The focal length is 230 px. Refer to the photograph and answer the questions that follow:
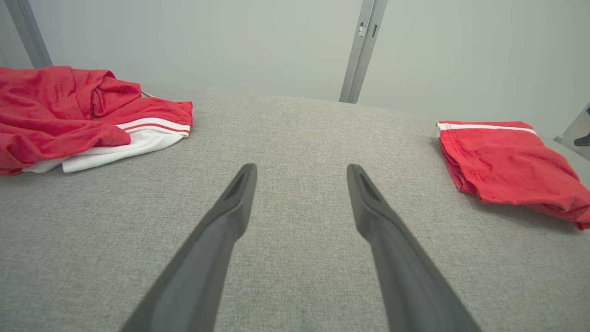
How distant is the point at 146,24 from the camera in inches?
25.75

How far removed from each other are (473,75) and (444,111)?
0.149 meters

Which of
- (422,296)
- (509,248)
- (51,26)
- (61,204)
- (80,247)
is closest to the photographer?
(422,296)

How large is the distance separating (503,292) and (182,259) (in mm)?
264

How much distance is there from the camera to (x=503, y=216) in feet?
0.813

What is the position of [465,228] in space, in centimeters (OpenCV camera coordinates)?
(17.8, 7.3, 22.9)

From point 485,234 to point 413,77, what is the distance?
2.314 feet

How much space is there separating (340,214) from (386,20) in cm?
70.6

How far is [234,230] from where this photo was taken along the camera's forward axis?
78 mm

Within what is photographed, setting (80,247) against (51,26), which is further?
(51,26)

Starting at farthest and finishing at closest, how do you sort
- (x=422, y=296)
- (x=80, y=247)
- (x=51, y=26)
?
(x=51, y=26) → (x=80, y=247) → (x=422, y=296)

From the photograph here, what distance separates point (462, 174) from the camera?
273 mm

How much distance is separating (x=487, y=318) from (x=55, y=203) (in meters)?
0.387

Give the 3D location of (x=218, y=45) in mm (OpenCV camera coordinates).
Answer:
(-239, -354, 698)

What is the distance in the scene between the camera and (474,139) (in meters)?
0.300

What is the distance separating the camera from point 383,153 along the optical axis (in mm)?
314

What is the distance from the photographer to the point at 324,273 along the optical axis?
0.181 m

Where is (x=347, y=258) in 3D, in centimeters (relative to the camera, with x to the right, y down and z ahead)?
(4.6, 8.6, 19.2)

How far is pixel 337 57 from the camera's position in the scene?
2.407ft

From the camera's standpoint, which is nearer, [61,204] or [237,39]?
[61,204]

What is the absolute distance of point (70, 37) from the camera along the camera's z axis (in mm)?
659

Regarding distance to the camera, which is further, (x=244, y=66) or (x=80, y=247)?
(x=244, y=66)

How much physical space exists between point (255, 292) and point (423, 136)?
0.352 meters
